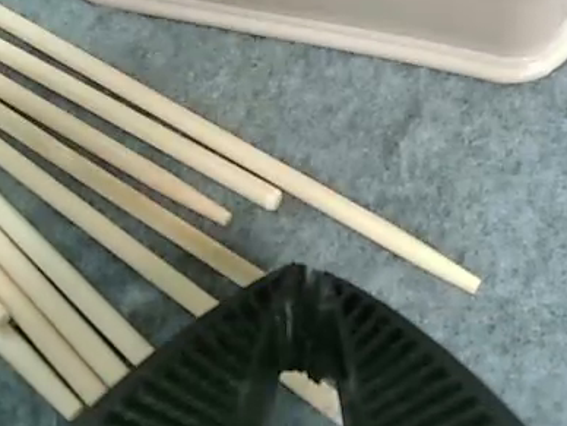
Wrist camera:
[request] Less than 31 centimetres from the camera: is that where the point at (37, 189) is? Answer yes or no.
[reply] yes
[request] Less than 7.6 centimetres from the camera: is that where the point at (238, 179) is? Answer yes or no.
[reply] no
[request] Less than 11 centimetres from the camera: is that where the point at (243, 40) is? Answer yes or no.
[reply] no
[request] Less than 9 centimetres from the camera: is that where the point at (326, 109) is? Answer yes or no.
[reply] no
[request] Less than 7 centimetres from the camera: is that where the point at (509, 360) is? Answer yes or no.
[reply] no
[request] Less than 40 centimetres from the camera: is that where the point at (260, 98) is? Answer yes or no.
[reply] yes
